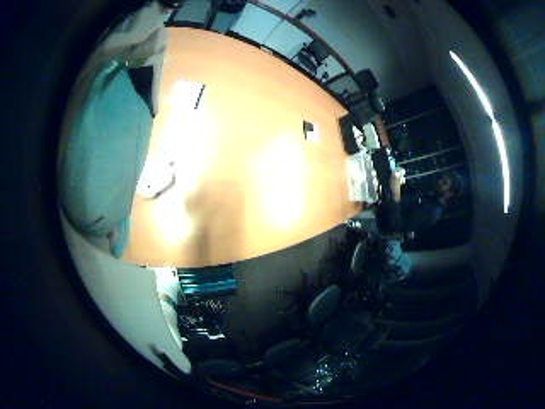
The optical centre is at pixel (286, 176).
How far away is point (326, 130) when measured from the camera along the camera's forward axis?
104.6cm

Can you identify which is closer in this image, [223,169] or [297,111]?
[223,169]

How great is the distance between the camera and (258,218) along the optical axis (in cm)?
52.7

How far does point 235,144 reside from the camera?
0.53 m

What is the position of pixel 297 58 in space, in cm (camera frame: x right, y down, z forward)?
(18.3, -241.7, 208.6)

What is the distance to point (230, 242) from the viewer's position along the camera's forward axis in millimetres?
432

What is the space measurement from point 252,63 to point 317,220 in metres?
1.13

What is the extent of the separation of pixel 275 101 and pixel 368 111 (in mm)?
2447

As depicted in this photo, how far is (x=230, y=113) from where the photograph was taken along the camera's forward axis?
0.54 metres

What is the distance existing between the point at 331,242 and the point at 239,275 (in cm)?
150.3

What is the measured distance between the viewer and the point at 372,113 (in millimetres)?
2212

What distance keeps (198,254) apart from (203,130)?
1.579ft

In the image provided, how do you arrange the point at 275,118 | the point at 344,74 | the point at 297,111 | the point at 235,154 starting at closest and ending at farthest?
the point at 235,154
the point at 275,118
the point at 297,111
the point at 344,74

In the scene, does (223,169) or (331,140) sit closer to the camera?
(223,169)

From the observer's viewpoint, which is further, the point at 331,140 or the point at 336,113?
the point at 336,113

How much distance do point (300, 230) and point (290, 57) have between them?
3.09 metres

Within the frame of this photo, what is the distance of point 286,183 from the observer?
26.18 inches

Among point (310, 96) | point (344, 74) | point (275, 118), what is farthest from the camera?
point (344, 74)

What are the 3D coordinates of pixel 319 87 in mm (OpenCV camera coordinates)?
(332, -924, 1187)

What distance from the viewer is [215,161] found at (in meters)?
0.46

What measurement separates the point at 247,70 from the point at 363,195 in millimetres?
1253

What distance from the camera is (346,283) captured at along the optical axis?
1545 millimetres

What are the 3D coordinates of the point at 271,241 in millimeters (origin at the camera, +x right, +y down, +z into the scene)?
(-77, 309, 540)
